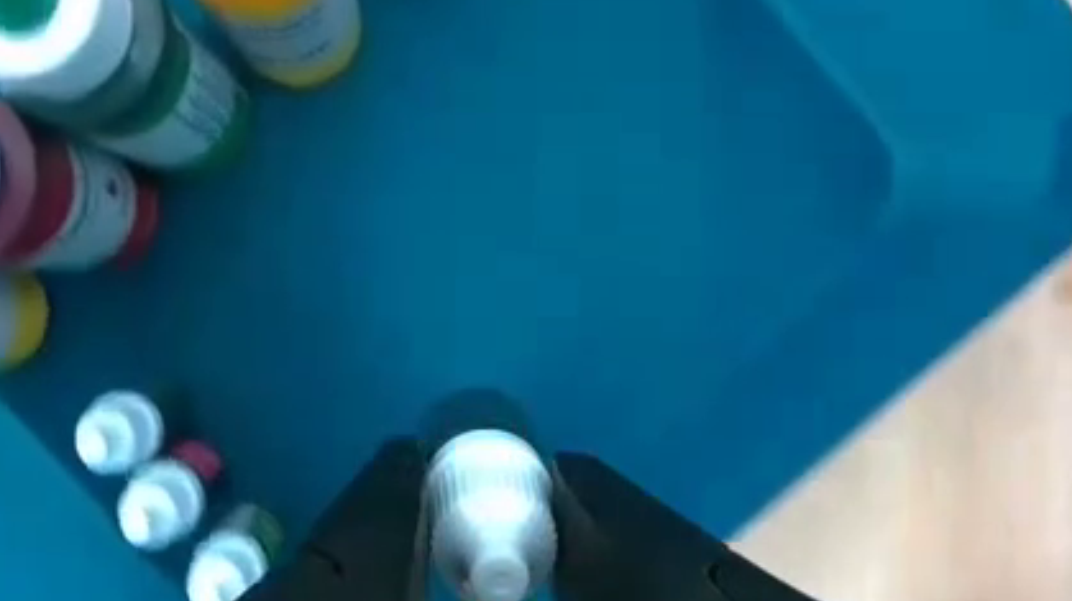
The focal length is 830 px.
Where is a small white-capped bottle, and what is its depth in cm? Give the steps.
Position in the image: (172, 482)
Edge pixels: (130, 476), (203, 513)
Size in the image = √((203 - 130)² + (513 - 476)²) = 82 px
True size ≈ 1.9 cm
Distance = focal length × true size / size in the image = 830 × 1.9 / 82 = 19.2 cm
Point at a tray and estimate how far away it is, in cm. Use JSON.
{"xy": [717, 134], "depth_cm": 22.5}
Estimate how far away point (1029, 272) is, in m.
0.161
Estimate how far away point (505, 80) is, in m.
0.224
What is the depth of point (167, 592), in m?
0.232
